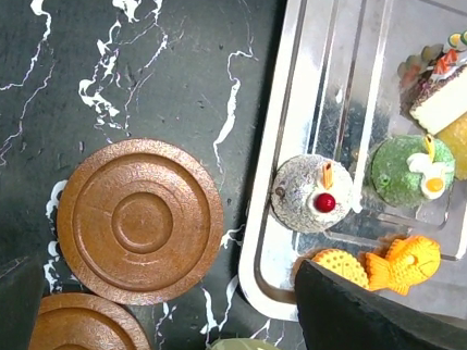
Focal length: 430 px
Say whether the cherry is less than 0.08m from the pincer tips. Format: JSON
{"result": false}
